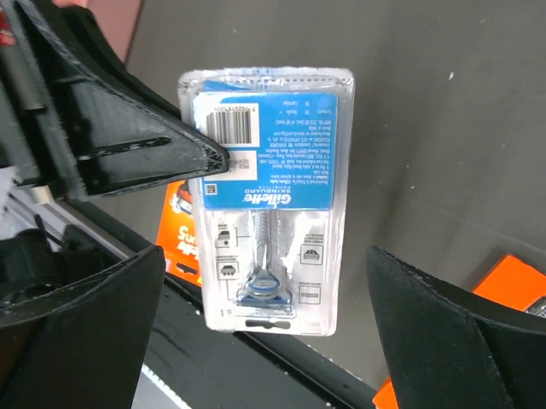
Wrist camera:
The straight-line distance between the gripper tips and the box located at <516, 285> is 9 inches.
